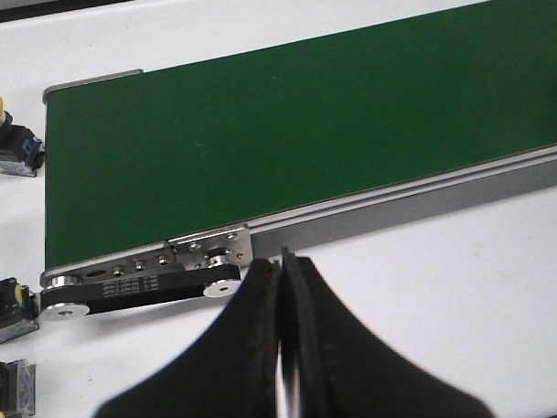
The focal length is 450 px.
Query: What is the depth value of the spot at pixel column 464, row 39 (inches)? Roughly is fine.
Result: Depth: 14 in.
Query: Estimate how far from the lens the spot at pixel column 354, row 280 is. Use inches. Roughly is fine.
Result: Its depth is about 14 in.
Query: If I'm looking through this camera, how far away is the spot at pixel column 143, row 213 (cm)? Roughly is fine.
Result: Looks like 30 cm.
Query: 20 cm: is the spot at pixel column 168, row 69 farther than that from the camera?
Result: Yes.
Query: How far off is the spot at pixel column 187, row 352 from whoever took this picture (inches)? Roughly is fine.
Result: It's roughly 3 in from the lens.
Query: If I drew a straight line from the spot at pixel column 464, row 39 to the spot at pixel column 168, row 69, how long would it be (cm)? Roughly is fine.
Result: Around 24 cm.
